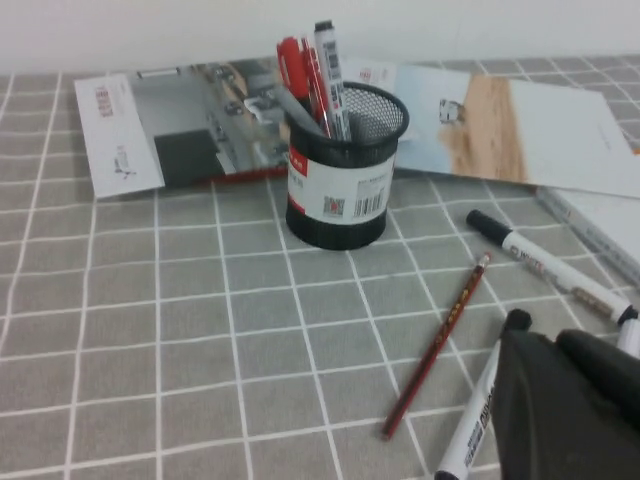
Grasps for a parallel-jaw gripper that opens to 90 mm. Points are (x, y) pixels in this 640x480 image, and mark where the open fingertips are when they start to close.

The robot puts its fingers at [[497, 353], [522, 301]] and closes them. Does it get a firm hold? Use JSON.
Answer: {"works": true}

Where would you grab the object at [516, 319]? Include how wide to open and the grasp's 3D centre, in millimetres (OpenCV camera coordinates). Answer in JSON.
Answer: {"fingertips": [[488, 316], [542, 338]], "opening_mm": 38, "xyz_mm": [141, 55, 427]}

